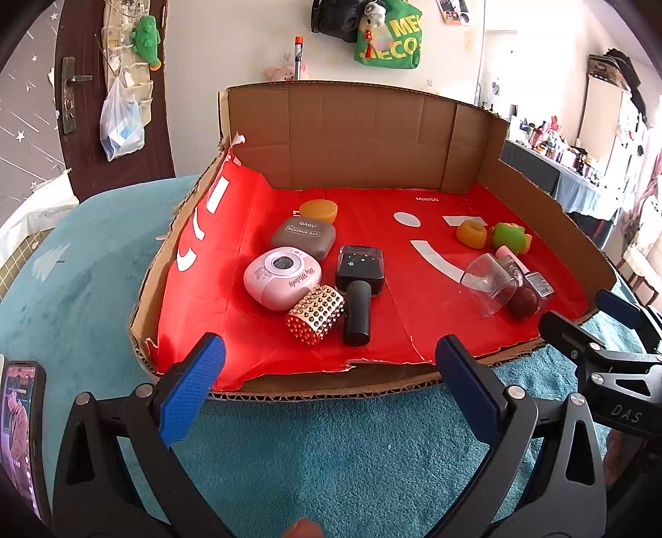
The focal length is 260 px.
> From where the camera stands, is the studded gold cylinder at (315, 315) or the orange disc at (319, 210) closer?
the studded gold cylinder
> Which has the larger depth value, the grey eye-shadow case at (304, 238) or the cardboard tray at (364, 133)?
the cardboard tray
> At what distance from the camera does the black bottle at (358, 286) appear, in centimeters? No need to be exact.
17 cm
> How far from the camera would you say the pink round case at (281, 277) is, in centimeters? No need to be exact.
16 cm
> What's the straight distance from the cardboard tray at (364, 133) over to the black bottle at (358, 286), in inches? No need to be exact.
8 in
